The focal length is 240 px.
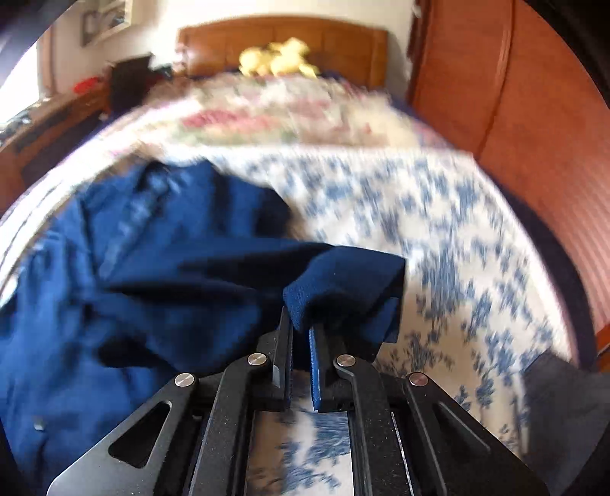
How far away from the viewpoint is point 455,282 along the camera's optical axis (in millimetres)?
232

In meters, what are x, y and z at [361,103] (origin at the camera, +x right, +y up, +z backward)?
(0.272, 0.652, -0.844)

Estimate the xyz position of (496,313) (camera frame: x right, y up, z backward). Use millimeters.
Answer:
(231, -71, -195)

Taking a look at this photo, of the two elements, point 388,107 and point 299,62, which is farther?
point 299,62

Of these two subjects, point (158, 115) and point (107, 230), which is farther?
point (158, 115)

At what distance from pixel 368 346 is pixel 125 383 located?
0.209 m

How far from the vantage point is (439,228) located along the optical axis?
291mm

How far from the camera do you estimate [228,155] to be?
431 millimetres

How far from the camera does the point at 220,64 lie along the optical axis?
1.101 meters

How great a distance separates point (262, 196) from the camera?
0.960 ft

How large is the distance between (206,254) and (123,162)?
425 mm

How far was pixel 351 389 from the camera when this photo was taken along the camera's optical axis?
0.222ft

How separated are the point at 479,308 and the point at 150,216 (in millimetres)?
450

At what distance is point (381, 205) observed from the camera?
1.070 feet

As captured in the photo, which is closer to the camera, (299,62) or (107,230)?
(107,230)

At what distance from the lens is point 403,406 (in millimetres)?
61

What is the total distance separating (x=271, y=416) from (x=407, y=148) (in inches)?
20.36

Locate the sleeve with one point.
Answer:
[343,282]
